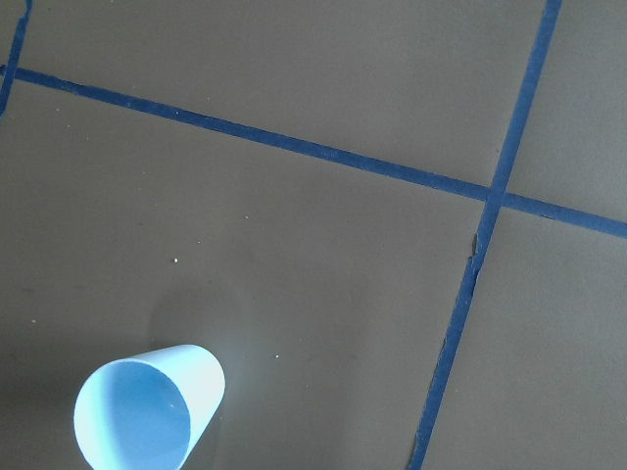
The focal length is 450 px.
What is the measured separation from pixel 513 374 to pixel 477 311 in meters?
0.049

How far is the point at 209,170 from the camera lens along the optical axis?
347mm

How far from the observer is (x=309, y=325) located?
335 millimetres

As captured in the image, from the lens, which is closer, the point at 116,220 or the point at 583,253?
the point at 583,253

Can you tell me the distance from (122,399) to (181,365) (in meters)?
0.058

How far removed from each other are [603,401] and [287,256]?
238 millimetres

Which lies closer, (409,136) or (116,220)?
(409,136)

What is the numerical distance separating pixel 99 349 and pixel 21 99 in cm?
21.5

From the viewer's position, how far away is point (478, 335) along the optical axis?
12.46 inches

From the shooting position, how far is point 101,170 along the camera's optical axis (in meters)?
0.361

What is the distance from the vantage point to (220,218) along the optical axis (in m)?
0.346

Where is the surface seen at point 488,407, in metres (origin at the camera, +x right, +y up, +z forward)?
(0.121, -0.122, 0.315)

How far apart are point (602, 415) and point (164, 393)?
31.2 cm

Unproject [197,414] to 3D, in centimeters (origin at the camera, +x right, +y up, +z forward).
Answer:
(-7.1, -11.0, 27.4)

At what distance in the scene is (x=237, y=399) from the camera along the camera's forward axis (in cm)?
34.3

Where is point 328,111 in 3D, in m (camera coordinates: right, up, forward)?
(0.010, 0.090, 0.333)

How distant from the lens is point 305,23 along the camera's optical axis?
1.102 ft

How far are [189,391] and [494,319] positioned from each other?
20.8cm

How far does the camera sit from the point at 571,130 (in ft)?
1.009

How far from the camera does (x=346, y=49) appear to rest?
33.1cm
